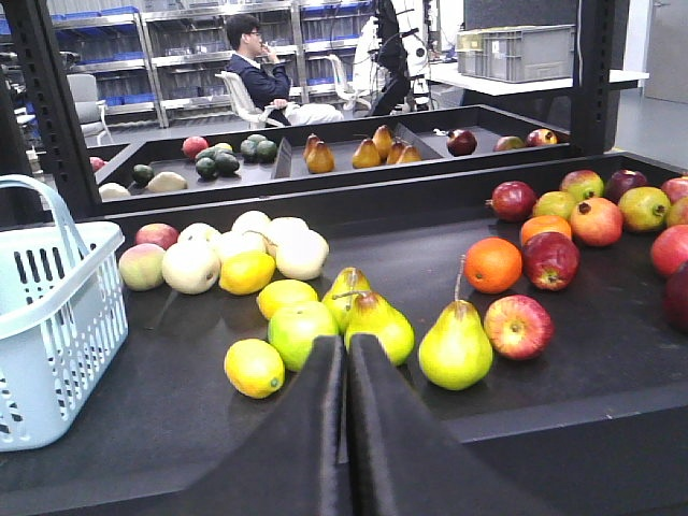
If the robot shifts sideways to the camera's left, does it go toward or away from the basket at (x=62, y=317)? toward
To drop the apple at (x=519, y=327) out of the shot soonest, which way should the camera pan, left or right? left
